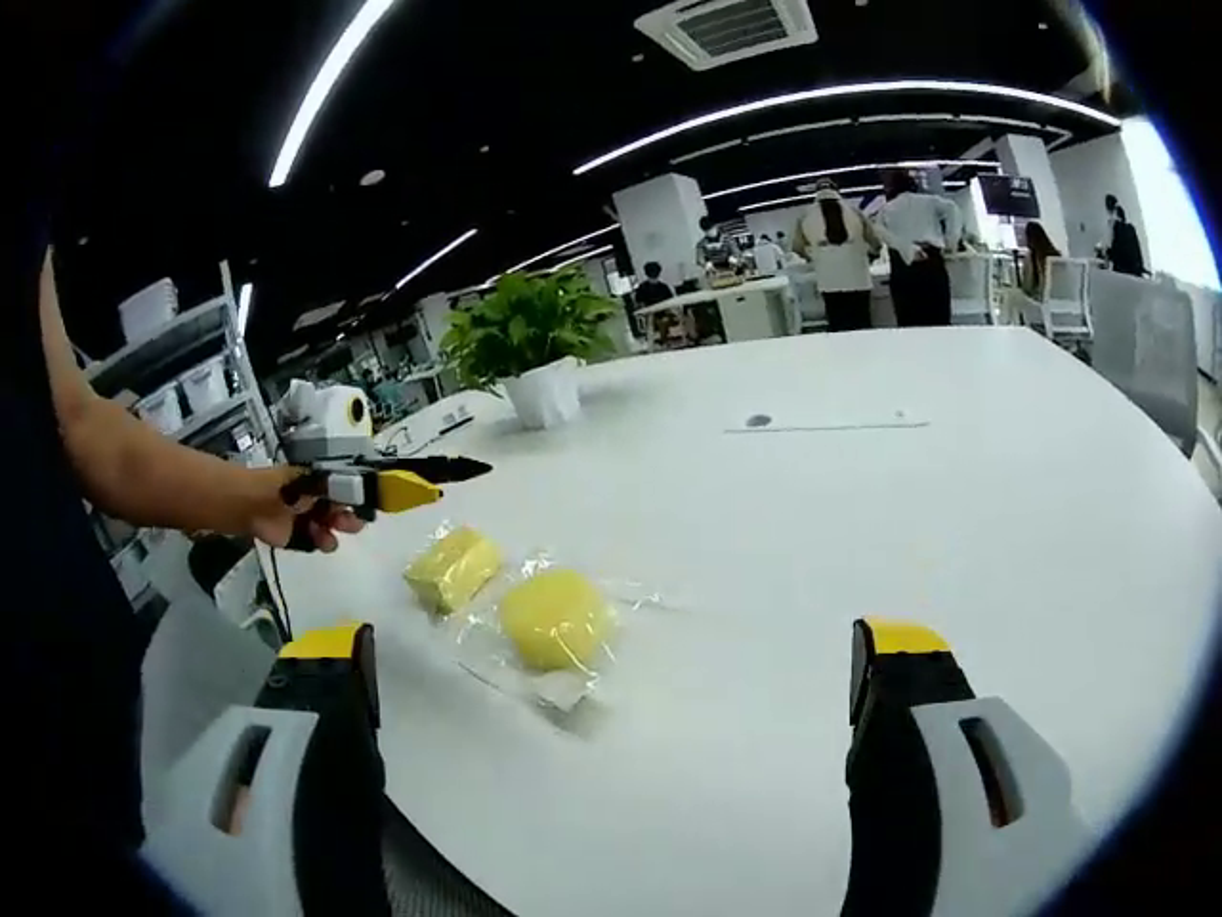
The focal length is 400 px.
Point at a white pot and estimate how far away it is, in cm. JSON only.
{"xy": [541, 392], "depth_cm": 79.4}
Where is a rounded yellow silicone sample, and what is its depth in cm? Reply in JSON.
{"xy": [558, 621], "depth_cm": 25.8}
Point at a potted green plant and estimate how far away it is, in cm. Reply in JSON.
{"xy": [537, 354], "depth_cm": 76.9}
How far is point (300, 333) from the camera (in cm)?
484.4
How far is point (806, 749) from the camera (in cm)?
15.1
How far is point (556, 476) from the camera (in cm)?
59.7
